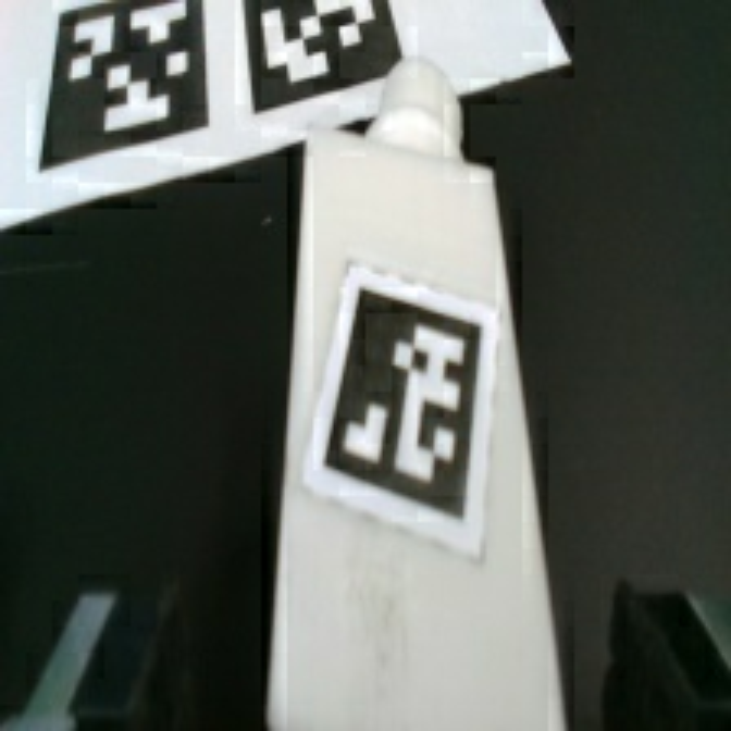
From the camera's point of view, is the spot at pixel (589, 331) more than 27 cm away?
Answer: No.
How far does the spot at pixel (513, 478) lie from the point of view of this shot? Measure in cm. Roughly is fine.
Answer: ~7 cm.
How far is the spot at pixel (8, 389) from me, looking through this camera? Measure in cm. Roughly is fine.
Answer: ~12 cm.
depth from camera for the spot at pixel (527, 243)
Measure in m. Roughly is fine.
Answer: ~0.13 m.
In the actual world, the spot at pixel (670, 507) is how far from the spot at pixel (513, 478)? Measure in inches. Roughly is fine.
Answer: ~2 in.
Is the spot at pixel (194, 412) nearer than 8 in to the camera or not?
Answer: Yes.
